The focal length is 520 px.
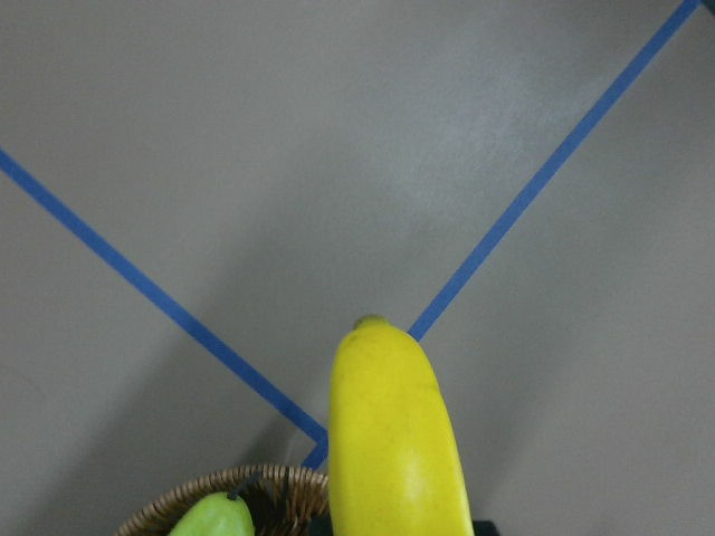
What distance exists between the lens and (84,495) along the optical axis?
32.1cm

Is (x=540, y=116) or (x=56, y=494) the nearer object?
(x=56, y=494)

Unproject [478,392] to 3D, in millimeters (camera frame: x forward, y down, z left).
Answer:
(341, 84, -80)

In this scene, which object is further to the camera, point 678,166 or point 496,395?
point 678,166

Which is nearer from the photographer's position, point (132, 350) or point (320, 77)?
point (132, 350)

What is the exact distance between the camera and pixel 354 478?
5.30 inches

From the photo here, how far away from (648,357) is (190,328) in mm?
308

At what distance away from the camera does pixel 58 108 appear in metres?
0.344

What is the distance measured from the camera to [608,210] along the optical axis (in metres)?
0.359

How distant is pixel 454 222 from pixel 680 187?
0.542 ft

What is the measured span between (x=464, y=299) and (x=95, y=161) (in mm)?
263

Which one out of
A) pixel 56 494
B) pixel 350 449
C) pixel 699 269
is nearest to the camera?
pixel 350 449

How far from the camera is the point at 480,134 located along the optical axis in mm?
359

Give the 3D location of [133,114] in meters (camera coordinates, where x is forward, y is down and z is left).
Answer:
(0.347, -0.102, 0.151)

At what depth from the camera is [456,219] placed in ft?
1.155

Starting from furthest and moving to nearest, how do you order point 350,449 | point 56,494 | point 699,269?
point 699,269
point 56,494
point 350,449

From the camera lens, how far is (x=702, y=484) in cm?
34.3

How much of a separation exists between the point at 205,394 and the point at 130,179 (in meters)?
0.151

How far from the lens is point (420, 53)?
36.2cm

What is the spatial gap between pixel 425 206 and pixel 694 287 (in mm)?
196

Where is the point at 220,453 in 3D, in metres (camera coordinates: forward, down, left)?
(0.328, 0.120, 0.087)

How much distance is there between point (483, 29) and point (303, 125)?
146 mm

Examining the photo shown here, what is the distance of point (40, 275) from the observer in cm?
33.3
